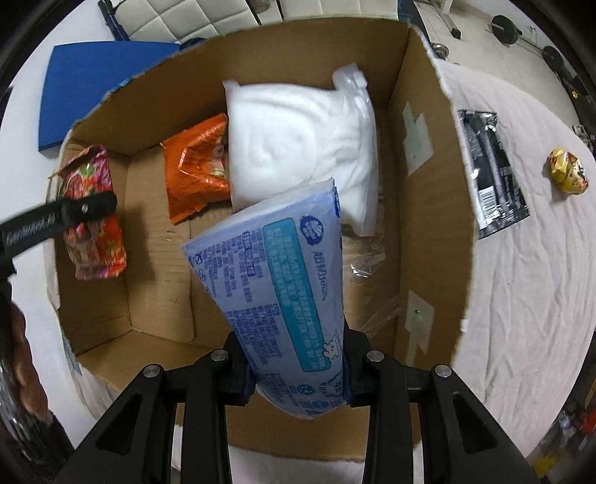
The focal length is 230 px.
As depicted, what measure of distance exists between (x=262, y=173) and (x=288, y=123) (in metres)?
0.04

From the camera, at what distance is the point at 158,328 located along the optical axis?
0.23 meters

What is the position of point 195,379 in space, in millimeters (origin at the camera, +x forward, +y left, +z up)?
(63, 34, -42)

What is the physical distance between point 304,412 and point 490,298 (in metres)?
0.21

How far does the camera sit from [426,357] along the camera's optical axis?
11.1 centimetres

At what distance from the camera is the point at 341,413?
0.13m

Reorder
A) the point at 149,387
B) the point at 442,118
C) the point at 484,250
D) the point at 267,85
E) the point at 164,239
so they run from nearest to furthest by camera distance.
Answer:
the point at 149,387 < the point at 442,118 < the point at 267,85 < the point at 484,250 < the point at 164,239

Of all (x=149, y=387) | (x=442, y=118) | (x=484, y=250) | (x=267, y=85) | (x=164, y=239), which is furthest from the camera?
(x=164, y=239)

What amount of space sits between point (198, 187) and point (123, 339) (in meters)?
0.22

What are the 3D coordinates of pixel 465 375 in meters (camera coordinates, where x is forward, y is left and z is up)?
(0.173, -0.184, -0.132)

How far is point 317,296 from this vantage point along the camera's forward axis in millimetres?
64

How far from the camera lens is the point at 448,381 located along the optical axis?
0.06 meters

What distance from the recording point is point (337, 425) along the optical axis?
0.386ft

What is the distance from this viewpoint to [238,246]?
0.214 feet

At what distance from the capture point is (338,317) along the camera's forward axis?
0.228ft

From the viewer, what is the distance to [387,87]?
0.14m

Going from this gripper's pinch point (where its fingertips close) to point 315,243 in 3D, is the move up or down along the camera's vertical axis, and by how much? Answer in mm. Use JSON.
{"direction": "up", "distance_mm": 39}

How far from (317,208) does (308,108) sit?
9.4cm

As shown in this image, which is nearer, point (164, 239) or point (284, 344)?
point (284, 344)

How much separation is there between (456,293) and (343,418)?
0.11 metres

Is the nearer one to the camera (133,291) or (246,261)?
(246,261)

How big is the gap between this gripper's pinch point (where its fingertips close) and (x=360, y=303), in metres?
0.08

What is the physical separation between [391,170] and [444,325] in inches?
5.30

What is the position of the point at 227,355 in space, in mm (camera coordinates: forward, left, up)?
(77, 26, -38)

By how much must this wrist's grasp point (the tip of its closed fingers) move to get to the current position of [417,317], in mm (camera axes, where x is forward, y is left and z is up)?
(5, -80, -6)

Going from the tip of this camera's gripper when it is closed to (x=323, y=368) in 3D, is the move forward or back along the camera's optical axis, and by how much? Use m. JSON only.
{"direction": "back", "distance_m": 0.057}
